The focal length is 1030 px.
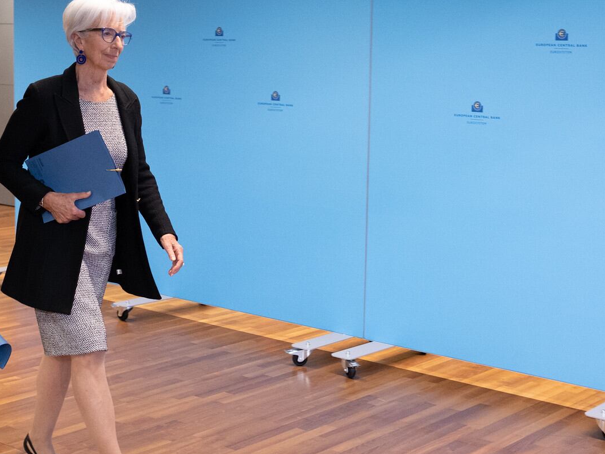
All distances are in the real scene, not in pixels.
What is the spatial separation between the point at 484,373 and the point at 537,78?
5.62ft

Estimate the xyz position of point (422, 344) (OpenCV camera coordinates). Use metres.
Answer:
(0.64, 0.63, 5.57)

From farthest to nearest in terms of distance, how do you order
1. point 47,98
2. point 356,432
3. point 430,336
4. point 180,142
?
point 180,142 → point 430,336 → point 356,432 → point 47,98

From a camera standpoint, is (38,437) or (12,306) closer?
(38,437)

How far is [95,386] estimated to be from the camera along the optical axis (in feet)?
11.8

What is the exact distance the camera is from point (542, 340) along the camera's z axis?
16.7 feet

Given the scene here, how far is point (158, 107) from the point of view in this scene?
21.6 feet

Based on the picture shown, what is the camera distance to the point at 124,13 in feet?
11.7

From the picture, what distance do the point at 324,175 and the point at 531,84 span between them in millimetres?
1353

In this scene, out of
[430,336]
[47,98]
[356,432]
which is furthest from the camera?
[430,336]

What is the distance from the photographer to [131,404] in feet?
16.4

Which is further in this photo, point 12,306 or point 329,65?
point 12,306

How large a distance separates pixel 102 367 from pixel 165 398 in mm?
1534

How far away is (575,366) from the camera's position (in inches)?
198

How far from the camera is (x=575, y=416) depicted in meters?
5.01

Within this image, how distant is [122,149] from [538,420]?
2454 mm

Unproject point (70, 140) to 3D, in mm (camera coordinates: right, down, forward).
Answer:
(-799, -298, 3540)

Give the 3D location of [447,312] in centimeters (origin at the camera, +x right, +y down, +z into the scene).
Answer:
(76, 45, 543)

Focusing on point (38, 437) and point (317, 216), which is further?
point (317, 216)

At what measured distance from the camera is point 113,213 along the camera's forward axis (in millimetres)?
3653

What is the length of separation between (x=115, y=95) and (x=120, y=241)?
529mm

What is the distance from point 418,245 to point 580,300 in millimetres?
924

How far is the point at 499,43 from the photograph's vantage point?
506 cm
